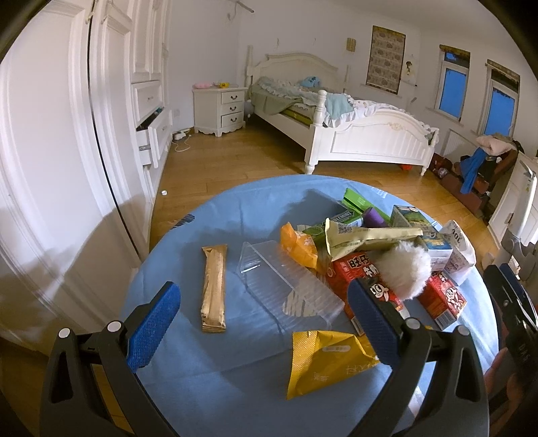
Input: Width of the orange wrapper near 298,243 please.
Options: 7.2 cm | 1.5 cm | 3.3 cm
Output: 3.3 cm
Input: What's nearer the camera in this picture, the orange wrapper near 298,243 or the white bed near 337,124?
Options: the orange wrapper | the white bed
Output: the orange wrapper
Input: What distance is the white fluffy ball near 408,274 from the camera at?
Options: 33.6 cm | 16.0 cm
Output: 16.0 cm
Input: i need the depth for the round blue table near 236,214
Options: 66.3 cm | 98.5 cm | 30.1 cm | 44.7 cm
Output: 30.1 cm
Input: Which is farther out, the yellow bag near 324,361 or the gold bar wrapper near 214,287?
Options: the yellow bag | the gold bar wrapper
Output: the gold bar wrapper
